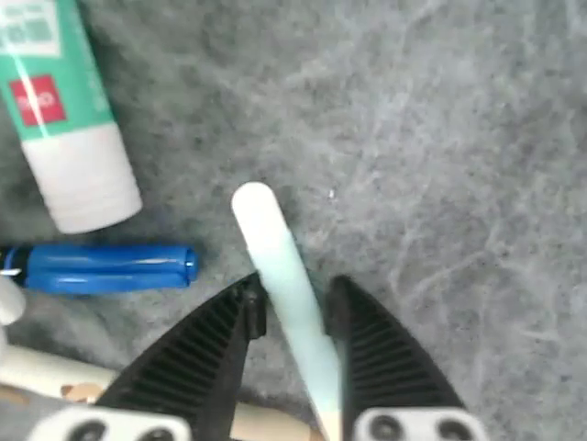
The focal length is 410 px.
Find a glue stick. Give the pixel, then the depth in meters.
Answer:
[63, 119], 0.087 meters

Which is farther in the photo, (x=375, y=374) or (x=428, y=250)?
(x=428, y=250)

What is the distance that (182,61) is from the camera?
0.100 metres

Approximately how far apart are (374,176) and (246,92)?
0.040 meters

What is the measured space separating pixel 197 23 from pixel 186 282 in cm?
6.3

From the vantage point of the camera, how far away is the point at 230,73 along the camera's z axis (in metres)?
0.102

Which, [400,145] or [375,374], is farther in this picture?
[400,145]

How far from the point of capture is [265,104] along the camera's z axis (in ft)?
0.341

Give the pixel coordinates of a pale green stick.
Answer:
[276, 248]

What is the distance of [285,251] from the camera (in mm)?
113

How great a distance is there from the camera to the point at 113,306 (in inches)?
4.63

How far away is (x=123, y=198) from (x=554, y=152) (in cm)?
11.1

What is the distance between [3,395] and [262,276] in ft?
0.284

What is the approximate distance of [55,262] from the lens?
4.01 inches

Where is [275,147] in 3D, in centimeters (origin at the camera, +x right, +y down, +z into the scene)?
(-0.7, -1.9, 10.7)

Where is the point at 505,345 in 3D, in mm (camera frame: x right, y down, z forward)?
(63, 39, 129)

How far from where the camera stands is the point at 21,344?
11.9cm

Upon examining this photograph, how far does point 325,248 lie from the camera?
0.116 meters
